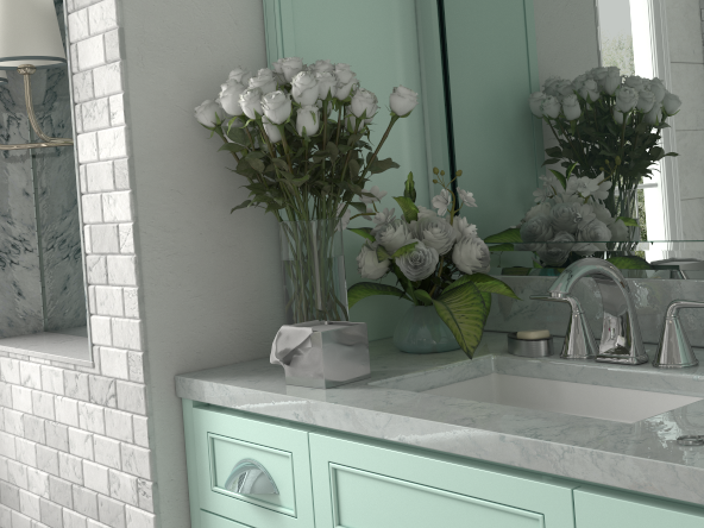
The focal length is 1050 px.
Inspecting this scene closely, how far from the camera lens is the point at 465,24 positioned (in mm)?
2479

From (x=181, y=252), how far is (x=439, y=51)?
0.81 metres

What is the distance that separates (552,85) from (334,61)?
509 millimetres

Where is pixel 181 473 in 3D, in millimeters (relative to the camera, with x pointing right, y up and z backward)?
(-356, -437, -2265)

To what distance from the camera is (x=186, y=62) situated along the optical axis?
2.26 meters

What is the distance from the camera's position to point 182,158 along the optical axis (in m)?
2.25

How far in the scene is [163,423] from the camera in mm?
2237

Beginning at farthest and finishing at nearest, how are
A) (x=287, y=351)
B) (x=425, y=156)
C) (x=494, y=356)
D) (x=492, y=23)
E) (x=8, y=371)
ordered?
(x=8, y=371), (x=425, y=156), (x=492, y=23), (x=494, y=356), (x=287, y=351)

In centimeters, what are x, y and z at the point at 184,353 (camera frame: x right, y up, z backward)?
(-35, -19, -227)

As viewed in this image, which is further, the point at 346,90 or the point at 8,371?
the point at 8,371

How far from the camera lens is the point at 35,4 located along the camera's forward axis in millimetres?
2380

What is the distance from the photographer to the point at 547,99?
90.9 inches

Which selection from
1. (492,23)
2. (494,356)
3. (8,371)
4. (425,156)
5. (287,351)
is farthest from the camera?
(8,371)

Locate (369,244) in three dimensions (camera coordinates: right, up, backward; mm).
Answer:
(38, 43, -2282)

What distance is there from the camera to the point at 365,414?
1757 millimetres

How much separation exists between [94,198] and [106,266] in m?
0.15

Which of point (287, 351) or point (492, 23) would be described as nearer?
point (287, 351)

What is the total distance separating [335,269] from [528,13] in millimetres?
737

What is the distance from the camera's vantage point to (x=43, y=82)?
2908 mm

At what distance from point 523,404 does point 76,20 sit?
4.14ft

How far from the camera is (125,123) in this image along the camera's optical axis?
85.4 inches

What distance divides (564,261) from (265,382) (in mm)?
712
